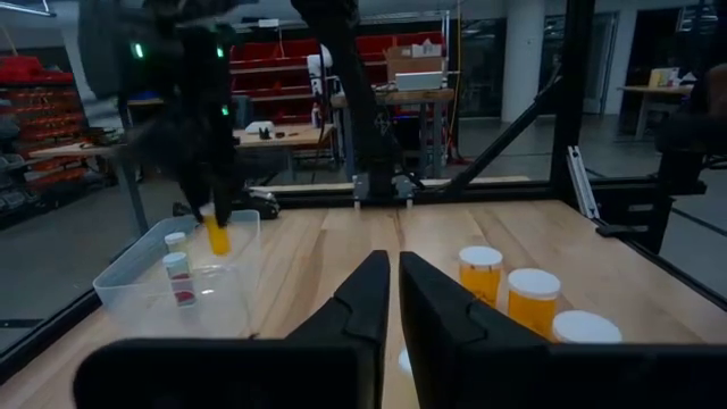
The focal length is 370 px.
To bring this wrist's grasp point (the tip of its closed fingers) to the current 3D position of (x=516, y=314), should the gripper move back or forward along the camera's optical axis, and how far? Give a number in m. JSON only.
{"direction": "forward", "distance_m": 0.246}

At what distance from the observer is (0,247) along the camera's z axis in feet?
9.642

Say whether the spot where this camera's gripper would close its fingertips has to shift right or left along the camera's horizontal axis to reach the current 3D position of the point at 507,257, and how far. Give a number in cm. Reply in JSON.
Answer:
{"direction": "right", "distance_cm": 19.9}

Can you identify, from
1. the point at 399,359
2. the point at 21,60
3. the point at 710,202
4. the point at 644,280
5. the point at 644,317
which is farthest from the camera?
the point at 21,60

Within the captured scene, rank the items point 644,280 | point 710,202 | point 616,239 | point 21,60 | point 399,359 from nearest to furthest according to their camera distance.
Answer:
1. point 399,359
2. point 644,280
3. point 616,239
4. point 710,202
5. point 21,60

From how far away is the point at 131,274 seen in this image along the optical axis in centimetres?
45.1

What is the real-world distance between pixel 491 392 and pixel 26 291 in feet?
10.217

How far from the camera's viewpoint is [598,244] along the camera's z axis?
570mm

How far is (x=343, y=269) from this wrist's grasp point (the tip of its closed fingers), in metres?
0.437

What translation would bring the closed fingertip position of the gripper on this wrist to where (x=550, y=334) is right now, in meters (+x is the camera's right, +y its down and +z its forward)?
(0.167, 0.103, 0.242)

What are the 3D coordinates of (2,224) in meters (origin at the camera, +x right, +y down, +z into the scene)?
(-3.318, 0.147, 3.324)

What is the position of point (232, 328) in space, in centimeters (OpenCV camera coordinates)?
(-14.4, 13.0, 39.4)

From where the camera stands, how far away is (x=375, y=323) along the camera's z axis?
0.213 feet

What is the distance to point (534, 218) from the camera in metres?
0.682

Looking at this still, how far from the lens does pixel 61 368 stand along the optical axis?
1.290ft

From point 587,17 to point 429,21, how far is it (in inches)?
149.19

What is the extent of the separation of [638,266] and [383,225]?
393 mm

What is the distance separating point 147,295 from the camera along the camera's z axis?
0.369 metres

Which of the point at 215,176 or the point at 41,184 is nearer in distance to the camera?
the point at 215,176

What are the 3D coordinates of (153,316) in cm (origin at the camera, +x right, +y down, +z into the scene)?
(-22.2, 11.3, 38.0)

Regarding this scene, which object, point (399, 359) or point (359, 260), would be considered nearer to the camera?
point (399, 359)

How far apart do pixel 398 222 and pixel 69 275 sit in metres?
2.703

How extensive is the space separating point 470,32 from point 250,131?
3.299 meters

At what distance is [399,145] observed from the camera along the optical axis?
758mm

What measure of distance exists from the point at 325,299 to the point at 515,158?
11.743ft

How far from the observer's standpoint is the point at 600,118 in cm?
494.0

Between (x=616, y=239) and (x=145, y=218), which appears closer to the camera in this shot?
(x=616, y=239)
